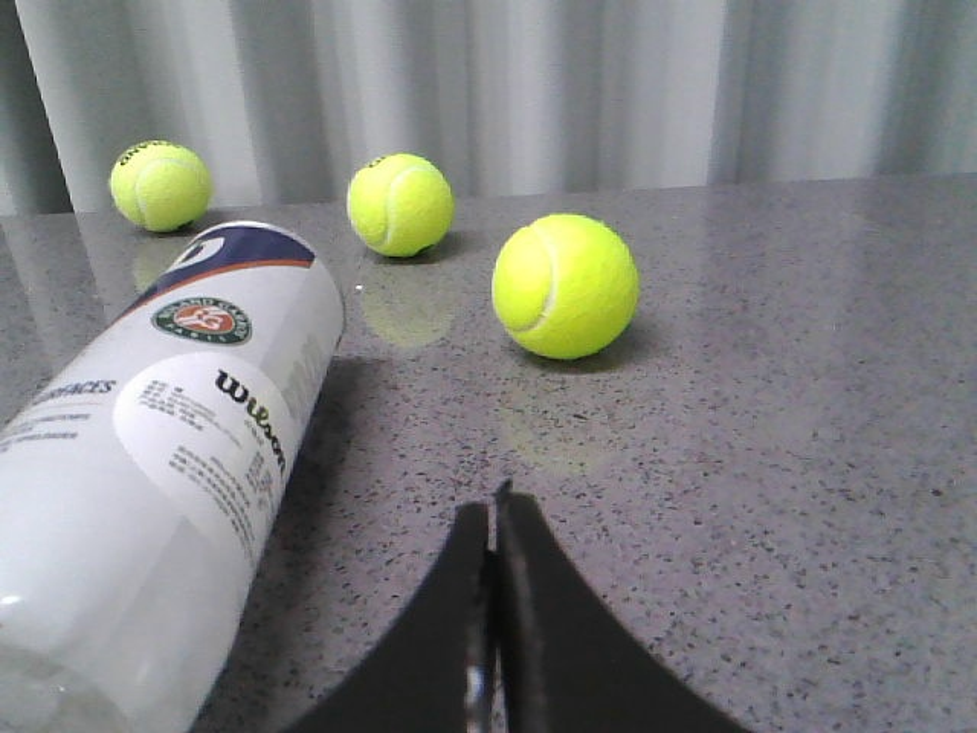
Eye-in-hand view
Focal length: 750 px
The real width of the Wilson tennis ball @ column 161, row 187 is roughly 6.8cm.
